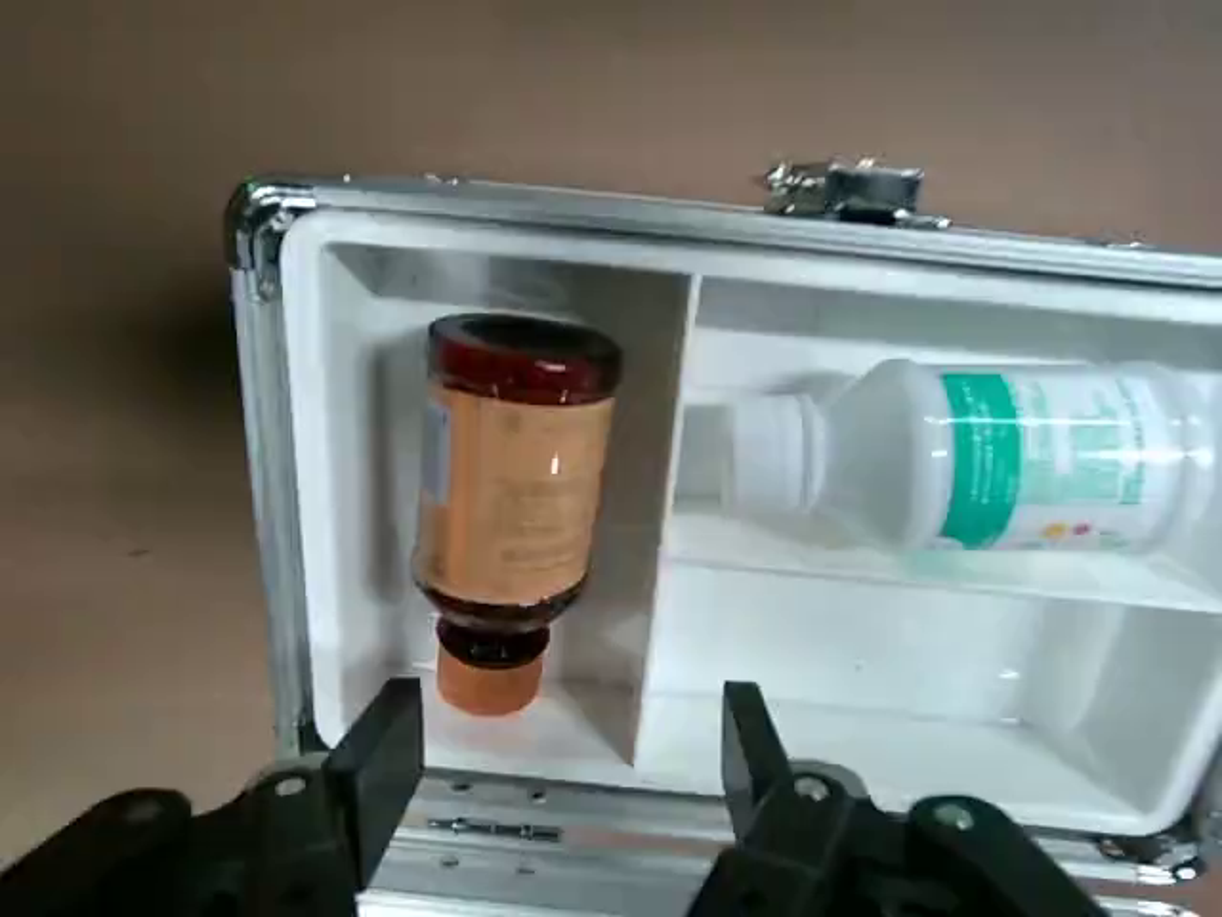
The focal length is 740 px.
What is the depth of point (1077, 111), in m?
0.237
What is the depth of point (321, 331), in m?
0.154
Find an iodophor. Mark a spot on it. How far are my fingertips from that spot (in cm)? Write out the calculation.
Where the fingertips would meet: at (575, 709), depth ≈ 15.6 cm
Iodophor: at (514, 501), depth ≈ 16.1 cm
Forward = object depth - fingertip depth = 16.1 - 15.6 = 0.5 cm
Right of the fingertips ≈ -1.3 cm
Down from the fingertips ≈ -4.4 cm
Straight-line distance = sqrt(forward^2 + right^2 + down^2) = sqrt(0.5^2 + (-1.3)^2 + (-4.4)^2) = 4.6 cm
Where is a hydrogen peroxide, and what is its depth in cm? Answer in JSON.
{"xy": [993, 459], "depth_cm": 15.3}
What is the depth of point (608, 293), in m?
0.182
